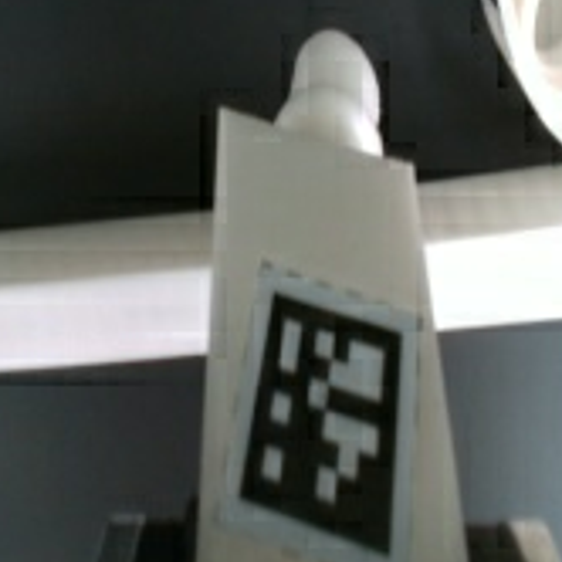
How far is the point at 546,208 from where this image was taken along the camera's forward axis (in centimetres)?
18.4

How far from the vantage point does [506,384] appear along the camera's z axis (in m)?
0.230

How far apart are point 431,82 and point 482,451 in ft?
0.331

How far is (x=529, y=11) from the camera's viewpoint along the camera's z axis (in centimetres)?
16.0

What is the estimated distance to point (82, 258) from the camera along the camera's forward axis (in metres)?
0.206

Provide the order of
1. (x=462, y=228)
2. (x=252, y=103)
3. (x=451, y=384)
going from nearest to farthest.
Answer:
1. (x=462, y=228)
2. (x=252, y=103)
3. (x=451, y=384)

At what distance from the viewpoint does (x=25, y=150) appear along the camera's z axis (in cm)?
21.7

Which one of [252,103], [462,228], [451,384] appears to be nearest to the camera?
[462,228]

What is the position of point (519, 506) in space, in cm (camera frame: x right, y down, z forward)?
(11.0, 5.9, 24.8)

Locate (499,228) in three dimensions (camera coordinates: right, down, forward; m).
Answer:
(0.074, -0.010, 0.181)

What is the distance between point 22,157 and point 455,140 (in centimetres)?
17.2

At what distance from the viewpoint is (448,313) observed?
188mm

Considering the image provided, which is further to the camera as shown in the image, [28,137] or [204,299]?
[28,137]

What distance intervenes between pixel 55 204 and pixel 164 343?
0.205ft

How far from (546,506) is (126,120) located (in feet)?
0.684

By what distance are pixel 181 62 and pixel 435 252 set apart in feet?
0.333

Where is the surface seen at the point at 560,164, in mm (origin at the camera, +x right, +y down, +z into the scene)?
(104, -25, 199)

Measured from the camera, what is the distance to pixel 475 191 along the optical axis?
197mm

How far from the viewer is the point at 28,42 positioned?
20.5 cm

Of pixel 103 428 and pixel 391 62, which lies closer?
pixel 391 62

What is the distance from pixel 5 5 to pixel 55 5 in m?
0.020

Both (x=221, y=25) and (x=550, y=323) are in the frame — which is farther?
(x=550, y=323)

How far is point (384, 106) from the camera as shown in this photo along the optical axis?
202mm
